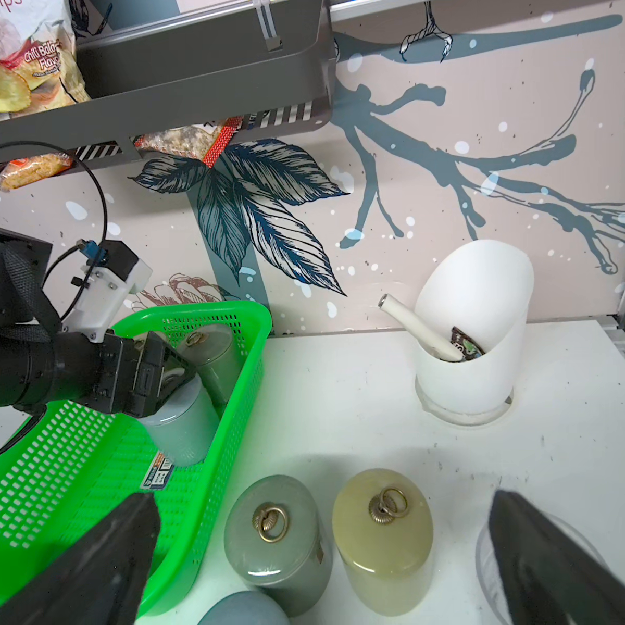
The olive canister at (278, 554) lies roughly 0.215 m from the fingertips.
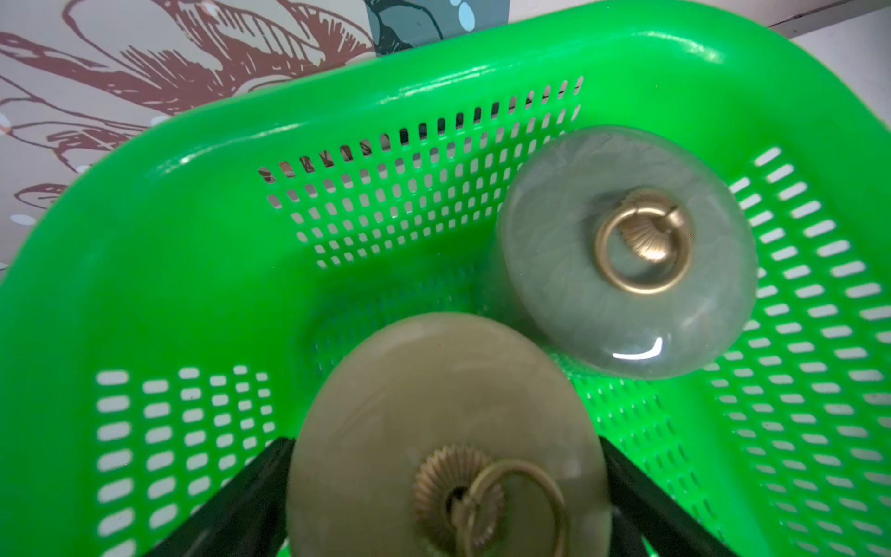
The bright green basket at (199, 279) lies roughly 0.104 m from the fingertips.
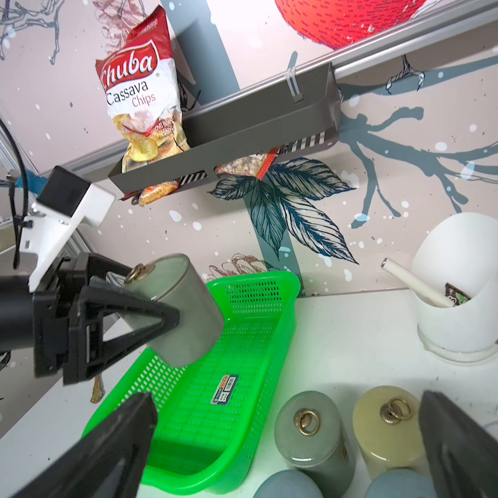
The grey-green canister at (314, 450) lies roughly 0.250 m from the fingertips.
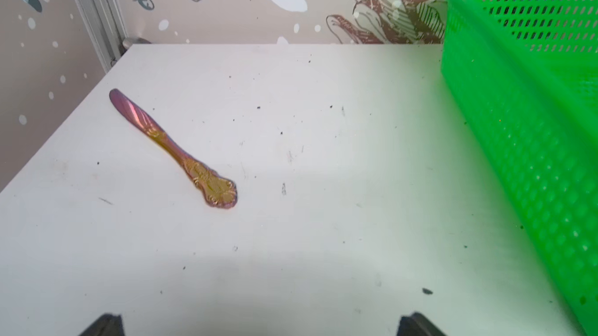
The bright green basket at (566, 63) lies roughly 0.440 m from the fingertips.
